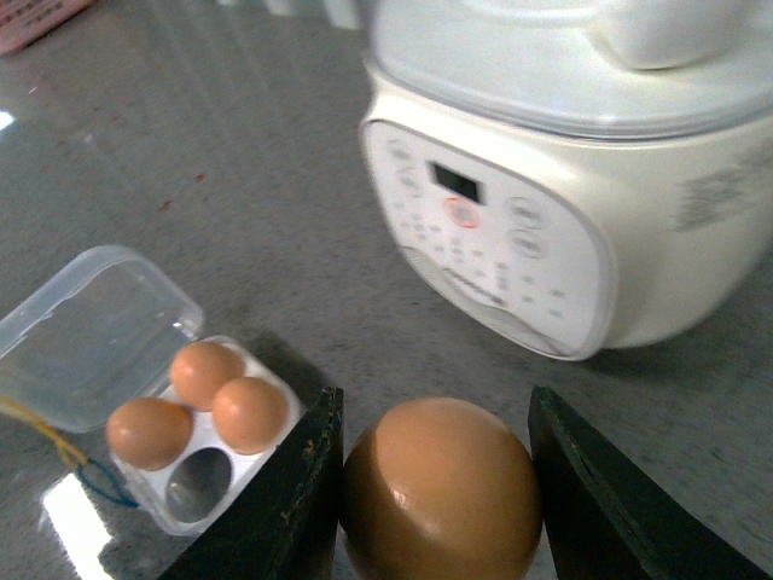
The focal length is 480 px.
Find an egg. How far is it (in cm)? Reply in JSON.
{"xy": [440, 491], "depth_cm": 8.0}
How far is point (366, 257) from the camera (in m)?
0.382
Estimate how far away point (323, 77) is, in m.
0.576
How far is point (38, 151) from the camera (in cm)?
68.2
